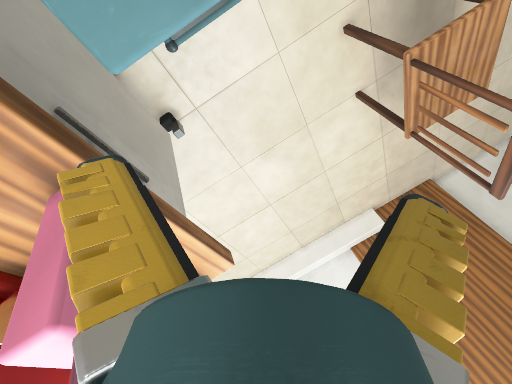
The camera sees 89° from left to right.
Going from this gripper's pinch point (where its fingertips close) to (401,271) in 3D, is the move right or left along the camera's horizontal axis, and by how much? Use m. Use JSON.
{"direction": "right", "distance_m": 0.037}

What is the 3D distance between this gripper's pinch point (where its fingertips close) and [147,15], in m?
0.32

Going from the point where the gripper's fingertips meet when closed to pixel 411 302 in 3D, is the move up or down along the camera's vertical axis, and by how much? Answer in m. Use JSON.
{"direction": "down", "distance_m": 0.023}

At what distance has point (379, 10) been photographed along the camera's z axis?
1331 millimetres

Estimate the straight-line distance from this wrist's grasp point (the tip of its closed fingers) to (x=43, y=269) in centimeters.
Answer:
34.8

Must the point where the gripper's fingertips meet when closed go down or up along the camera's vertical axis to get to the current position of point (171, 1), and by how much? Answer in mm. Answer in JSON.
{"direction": "up", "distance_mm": 233}

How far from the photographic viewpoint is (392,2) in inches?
52.17

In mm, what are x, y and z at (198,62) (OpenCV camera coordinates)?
(-268, -603, 1216)

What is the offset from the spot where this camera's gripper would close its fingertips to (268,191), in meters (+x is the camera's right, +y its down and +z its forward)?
(0.090, -0.009, 1.852)

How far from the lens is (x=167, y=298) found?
0.158 feet

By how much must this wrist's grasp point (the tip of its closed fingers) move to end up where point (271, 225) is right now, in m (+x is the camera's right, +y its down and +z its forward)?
(0.131, 0.287, 2.159)

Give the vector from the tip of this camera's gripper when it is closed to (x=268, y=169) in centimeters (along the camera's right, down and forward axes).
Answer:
(8.3, -16.2, 170.0)

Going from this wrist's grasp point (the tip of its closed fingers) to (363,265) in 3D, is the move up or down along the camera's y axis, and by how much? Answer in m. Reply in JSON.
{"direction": "down", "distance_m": 0.017}

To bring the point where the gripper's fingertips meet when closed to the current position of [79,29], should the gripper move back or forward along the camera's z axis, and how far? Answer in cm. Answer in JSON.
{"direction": "forward", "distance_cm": 18.4}

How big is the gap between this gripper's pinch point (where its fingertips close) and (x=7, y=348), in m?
0.34

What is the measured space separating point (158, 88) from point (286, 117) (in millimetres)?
733

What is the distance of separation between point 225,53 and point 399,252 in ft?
4.40

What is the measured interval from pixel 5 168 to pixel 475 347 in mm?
2650

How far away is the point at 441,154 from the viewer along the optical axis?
45.88 inches

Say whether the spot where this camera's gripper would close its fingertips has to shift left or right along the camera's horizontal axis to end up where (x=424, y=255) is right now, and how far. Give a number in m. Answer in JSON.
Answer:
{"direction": "right", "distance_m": 0.047}
